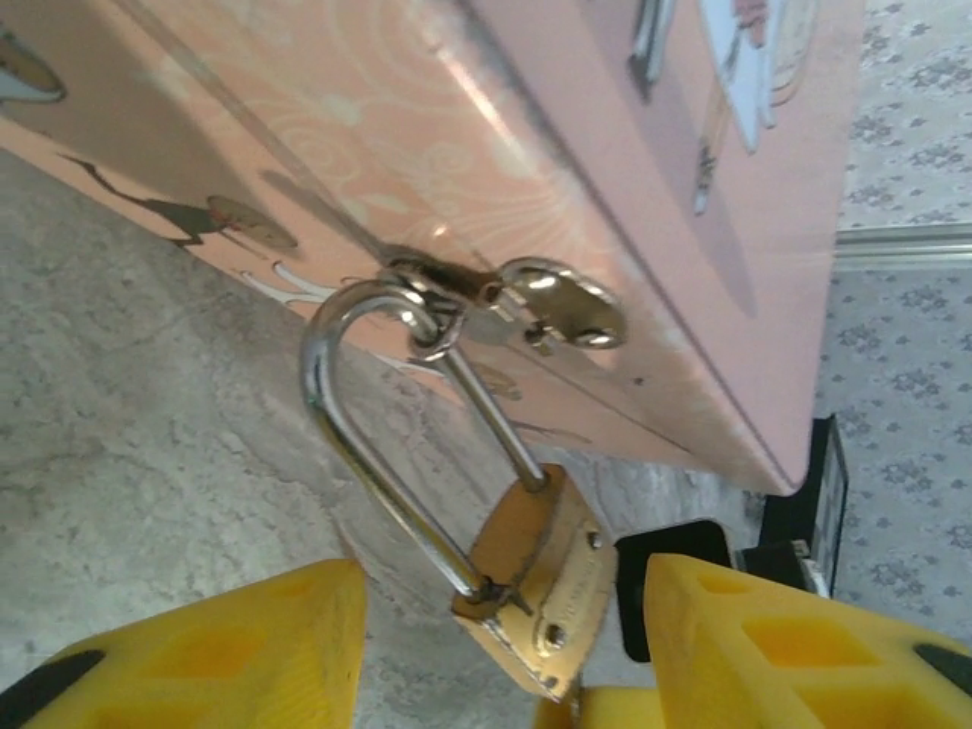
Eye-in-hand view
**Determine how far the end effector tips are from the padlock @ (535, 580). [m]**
Roughly 0.006 m

